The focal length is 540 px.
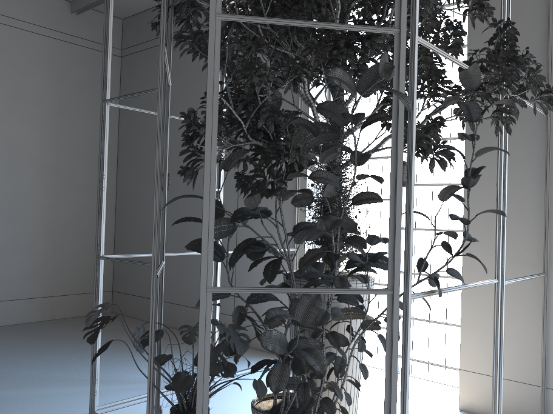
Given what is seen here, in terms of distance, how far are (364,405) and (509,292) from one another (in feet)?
4.63

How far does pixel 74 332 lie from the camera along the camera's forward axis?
254 inches

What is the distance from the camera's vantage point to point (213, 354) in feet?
8.49

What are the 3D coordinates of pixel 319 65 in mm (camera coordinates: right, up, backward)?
(248, 814, -3103)

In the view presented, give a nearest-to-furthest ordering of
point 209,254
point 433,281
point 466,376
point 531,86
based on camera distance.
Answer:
1. point 209,254
2. point 433,281
3. point 531,86
4. point 466,376

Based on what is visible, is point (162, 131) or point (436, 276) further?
point (162, 131)

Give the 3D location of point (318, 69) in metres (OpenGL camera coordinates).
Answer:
(0.24, 0.80, -3.14)

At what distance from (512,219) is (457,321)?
125 centimetres

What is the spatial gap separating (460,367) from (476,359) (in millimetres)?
150

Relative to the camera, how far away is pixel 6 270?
263 inches

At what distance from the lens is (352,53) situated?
111 inches

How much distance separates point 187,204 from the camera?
22.3 feet

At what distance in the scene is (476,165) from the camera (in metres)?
4.23

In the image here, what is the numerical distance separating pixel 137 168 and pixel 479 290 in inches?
197

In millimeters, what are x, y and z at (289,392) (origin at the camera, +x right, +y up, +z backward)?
(75, -1106, -3207)

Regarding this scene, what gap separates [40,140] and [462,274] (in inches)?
216

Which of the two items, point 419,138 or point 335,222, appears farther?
point 419,138

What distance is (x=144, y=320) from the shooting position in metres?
7.30

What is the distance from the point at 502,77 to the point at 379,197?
110 cm

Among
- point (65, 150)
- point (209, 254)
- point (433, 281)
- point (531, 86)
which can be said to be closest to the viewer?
point (209, 254)

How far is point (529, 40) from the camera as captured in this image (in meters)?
4.01

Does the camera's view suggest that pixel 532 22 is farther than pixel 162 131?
Yes

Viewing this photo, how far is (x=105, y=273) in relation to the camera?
775 centimetres
